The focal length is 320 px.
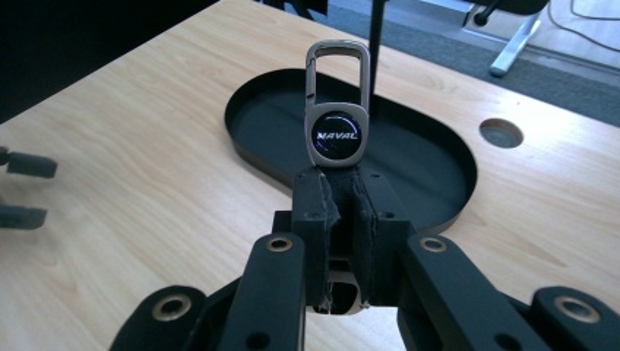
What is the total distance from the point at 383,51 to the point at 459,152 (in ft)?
0.747

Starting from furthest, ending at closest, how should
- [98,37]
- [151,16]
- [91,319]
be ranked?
1. [151,16]
2. [98,37]
3. [91,319]

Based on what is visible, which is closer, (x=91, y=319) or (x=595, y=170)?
(x=91, y=319)

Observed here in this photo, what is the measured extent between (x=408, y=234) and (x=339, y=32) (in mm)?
520

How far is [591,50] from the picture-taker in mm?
1483

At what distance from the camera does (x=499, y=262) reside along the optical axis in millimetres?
290

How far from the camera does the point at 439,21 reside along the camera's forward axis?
1.675 m

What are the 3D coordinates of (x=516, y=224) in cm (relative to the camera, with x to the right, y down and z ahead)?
(20.4, 4.9, 31.1)

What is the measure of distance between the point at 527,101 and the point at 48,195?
59.6 centimetres

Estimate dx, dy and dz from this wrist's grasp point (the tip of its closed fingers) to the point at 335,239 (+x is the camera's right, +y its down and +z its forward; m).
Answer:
(-0.001, 0.012, -0.022)

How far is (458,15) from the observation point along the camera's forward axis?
63.44 inches

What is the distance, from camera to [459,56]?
1.519 m

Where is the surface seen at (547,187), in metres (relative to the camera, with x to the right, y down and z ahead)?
(0.252, 0.014, 0.334)

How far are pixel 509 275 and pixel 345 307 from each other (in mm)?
261

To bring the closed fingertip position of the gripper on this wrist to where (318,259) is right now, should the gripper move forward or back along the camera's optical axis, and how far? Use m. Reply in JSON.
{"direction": "back", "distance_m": 0.035}

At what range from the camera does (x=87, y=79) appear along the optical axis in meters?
0.482

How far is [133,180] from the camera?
0.366 metres

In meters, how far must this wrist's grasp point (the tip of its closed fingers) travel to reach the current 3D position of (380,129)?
0.295

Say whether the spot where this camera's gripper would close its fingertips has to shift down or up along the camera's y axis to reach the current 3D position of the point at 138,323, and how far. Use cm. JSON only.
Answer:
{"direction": "down", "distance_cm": 1.8}

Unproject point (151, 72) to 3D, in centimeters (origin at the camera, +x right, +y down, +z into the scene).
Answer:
(-24.2, -15.8, 48.5)

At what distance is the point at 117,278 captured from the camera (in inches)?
11.73

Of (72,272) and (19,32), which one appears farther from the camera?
(19,32)

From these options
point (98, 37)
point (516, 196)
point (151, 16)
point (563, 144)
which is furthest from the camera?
point (151, 16)

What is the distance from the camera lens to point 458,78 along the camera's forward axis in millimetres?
446

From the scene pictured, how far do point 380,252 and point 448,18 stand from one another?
1909 mm

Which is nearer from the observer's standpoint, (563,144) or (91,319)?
(91,319)

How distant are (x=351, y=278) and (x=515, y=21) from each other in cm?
207.2
